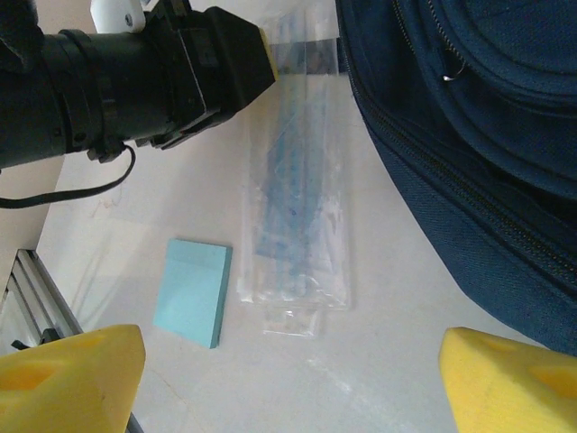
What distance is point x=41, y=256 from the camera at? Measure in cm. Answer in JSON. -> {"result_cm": 52.8}
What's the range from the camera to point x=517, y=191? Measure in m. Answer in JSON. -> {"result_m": 0.107}
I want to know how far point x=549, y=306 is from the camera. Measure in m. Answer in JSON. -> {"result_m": 0.103}
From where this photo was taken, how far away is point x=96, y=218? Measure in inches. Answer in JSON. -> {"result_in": 16.8}
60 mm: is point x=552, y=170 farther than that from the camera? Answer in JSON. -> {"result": true}
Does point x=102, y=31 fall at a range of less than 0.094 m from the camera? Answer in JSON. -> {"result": false}
